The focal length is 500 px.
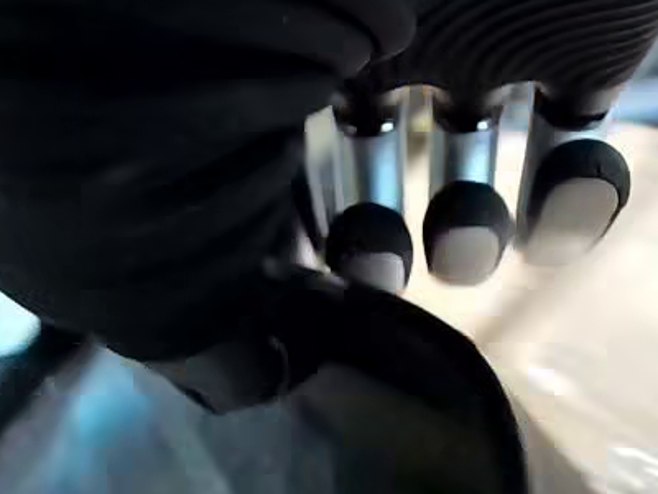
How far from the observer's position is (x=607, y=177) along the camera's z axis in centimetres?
10.5

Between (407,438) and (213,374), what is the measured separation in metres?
0.041

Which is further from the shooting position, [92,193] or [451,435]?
[451,435]

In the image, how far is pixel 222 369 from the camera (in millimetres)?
95

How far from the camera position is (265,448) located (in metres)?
0.114

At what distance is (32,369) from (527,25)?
0.211 m

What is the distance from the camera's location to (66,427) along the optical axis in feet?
0.580

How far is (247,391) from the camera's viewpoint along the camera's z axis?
0.099 meters

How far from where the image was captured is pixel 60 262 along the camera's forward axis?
71mm

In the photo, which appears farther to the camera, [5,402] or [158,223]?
[5,402]

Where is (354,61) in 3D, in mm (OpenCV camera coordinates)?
(4, -24, 68)

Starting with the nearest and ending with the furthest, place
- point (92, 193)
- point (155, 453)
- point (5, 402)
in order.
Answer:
point (92, 193) → point (155, 453) → point (5, 402)

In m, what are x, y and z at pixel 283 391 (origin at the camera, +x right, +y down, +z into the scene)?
(-0.010, 0.032, 0.109)

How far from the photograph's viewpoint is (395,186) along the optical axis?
0.436 feet

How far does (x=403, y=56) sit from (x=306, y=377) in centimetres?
6.9

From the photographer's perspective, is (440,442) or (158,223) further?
(440,442)

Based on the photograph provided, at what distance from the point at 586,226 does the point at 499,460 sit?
2.31 inches

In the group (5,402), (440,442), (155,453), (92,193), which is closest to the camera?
(92,193)

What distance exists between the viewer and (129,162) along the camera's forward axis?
61 mm

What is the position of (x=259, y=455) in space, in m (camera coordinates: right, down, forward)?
(-0.016, 0.048, 0.115)

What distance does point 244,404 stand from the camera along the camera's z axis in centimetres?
10.2

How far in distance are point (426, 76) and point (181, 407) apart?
0.105 meters

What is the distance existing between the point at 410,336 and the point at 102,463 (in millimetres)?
110
